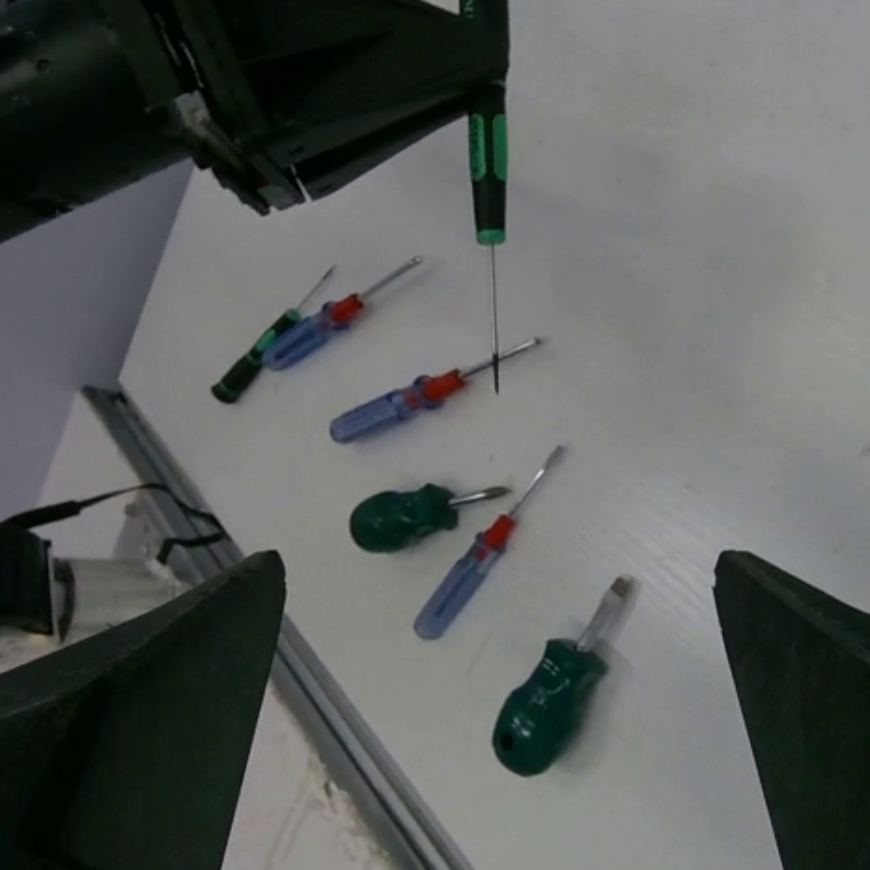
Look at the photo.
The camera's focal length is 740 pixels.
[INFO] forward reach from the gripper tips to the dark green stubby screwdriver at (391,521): 0.15 m
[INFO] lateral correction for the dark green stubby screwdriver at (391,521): Left
